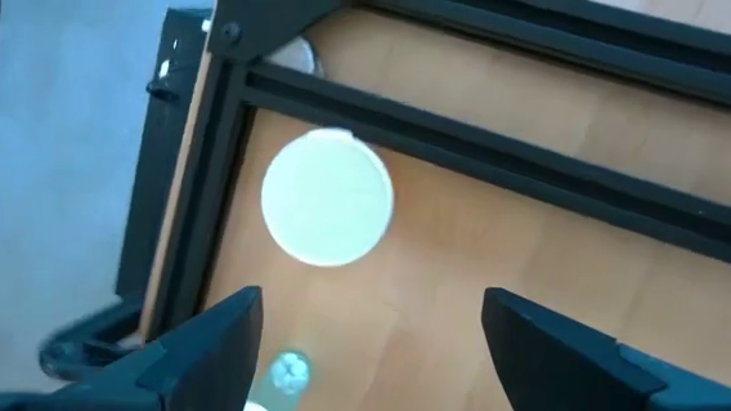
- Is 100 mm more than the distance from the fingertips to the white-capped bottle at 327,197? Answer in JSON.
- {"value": true}
